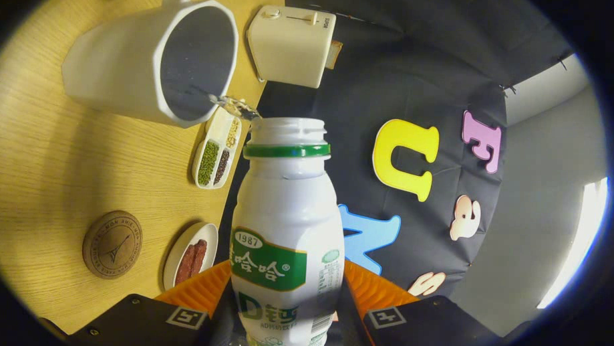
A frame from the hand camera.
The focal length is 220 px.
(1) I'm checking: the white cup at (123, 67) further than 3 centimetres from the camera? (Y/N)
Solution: Y.
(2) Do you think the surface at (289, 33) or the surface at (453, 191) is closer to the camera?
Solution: The surface at (289, 33).
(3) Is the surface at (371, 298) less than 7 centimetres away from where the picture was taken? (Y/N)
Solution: N.
